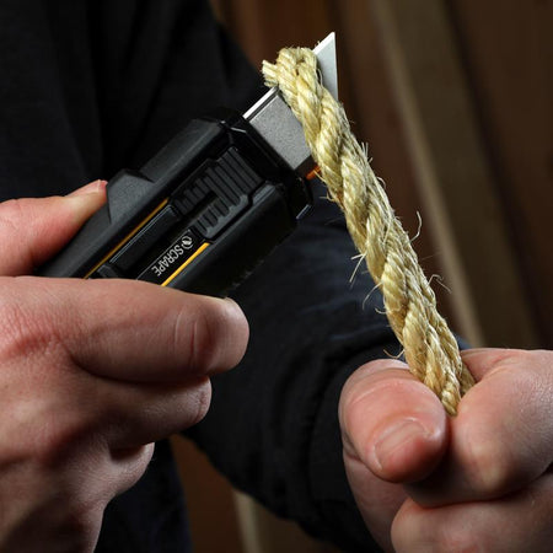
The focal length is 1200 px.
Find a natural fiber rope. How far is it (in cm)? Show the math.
Position in the image: (371, 225)
Opposite edges: (285, 48), (455, 412)
Span in pixels = √((455 − 285)² + (412 − 48)²) = 402 px
Physical span ≈ 10.8 cm
Distance from the camera = focal length × physical span / span in pixels = 1200 × 10.8 / 402 = 32.2 cm
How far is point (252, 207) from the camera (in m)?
0.34
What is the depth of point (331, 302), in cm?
45.4
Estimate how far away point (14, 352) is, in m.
0.31
